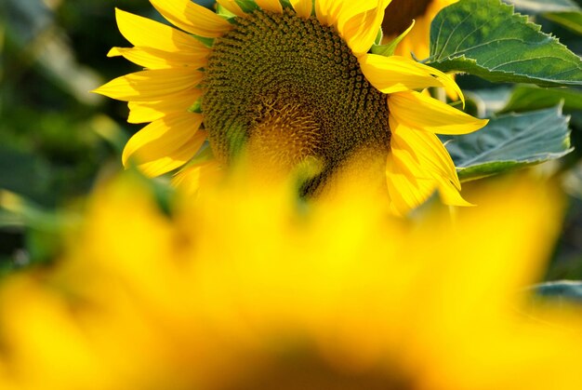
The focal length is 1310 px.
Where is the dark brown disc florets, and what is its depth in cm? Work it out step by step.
Location: (290, 95)
Endpoints: (208, 61), (389, 134)
Apparent size = sqrt((389 - 208)^2 + (134 - 61)^2) = 195 px
Actual size ≈ 13.5 cm
Depth = focal length * actual size / apparent size = 1310 * 13.5 / 195 = 90.7 cm
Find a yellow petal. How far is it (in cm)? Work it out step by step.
Location: (151, 84)
Endpoints: (93, 91), (201, 76)
Apparent size = sqrt((201 - 93)^2 + (91 - 76)^2) = 109 px
Actual size ≈ 7.8 cm
Depth = focal length * actual size / apparent size = 1310 * 7.8 / 109 = 93.7 cm
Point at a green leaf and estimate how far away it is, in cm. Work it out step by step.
Location: (510, 143)
Endpoints: (453, 159), (567, 127)
Apparent size = sqrt((567 - 453)^2 + (159 - 127)^2) = 118 px
Actual size ≈ 8.9 cm
Depth = focal length * actual size / apparent size = 1310 * 8.9 / 118 = 98.8 cm
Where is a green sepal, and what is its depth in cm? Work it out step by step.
Location: (390, 45)
Endpoints: (372, 53), (414, 25)
Apparent size = sqrt((414 - 372)^2 + (53 - 25)^2) = 50 px
Actual size ≈ 3.3 cm
Depth = focal length * actual size / apparent size = 1310 * 3.3 / 50 = 86.5 cm
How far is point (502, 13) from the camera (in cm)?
88.0
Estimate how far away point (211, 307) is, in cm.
57.1
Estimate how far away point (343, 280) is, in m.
0.573
